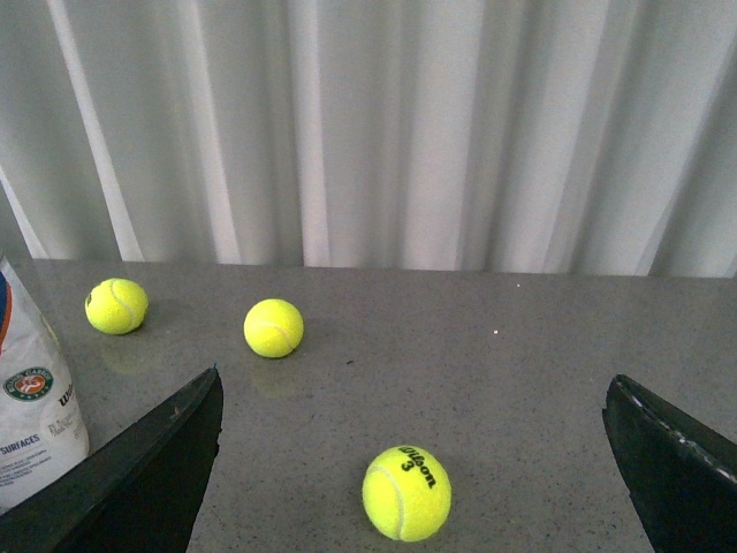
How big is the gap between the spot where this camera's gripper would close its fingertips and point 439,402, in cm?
39.6

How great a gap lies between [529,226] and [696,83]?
0.875 feet

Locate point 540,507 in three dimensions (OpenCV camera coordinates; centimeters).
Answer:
(14.2, 18.6, 37.6)

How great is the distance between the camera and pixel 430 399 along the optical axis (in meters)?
0.480

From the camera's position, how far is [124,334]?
56.6cm

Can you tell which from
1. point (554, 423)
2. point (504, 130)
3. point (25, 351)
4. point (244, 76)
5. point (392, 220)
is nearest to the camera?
point (25, 351)

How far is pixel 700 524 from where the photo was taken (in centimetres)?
7.4

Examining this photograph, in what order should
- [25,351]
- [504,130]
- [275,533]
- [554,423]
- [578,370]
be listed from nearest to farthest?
[25,351] → [275,533] → [554,423] → [578,370] → [504,130]

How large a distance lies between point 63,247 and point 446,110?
2.067 feet

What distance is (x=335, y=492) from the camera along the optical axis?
1.264ft

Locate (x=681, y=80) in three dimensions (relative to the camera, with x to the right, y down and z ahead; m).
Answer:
(0.397, -0.257, 0.578)

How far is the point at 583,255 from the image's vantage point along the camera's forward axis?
738 mm

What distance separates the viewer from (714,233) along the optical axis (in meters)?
0.689

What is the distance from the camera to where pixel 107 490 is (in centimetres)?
6.5

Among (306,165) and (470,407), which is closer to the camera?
(470,407)

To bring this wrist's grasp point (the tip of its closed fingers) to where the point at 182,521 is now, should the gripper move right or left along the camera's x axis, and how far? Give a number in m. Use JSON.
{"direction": "left", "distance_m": 0.042}

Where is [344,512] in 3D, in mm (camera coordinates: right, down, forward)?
(-20, 187, 370)

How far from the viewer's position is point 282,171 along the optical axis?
0.667 meters

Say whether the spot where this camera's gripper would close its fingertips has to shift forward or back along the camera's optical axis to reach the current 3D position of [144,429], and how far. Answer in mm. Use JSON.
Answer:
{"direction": "back", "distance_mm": 22}

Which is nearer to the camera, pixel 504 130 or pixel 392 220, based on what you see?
pixel 504 130

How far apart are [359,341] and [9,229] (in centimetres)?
59.4

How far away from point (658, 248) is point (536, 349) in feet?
1.102

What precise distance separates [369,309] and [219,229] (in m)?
0.269

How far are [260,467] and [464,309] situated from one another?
1.121ft

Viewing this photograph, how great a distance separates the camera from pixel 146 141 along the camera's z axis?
2.112 feet

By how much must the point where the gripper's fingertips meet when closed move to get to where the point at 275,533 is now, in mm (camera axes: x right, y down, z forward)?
(-80, 173, 254)
